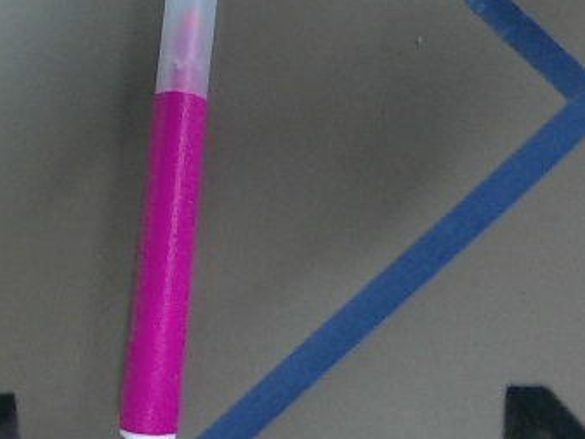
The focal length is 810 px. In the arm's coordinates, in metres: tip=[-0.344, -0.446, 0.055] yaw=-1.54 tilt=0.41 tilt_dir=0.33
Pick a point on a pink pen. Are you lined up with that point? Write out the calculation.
Pink pen: pixel (155, 353)
Where the gripper would land: (271, 394)
Offset right in the image ≈ -0.030 m
Offset up in the image ≈ 0.011 m
Image right, in the arm's axes = (cos(yaw), sin(yaw)) = (cos(-1.54), sin(-1.54)) = (0.031, -1.000)
Image up, in the arm's axes = (-sin(yaw), cos(yaw)) = (1.000, 0.031)
Move = offset right × image right + offset up × image up = -0.030 × (0.031, -1.000) + 0.011 × (1.000, 0.031) = (0.010, 0.030) m
Target = tip + move = (-0.344, -0.446) + (0.010, 0.030) = (-0.334, -0.416) m
Length of the move = √(0.010² + 0.030²) = 0.032 m
Lined up (within 0.02 m)? 0.032 ≥ 0.02, so no
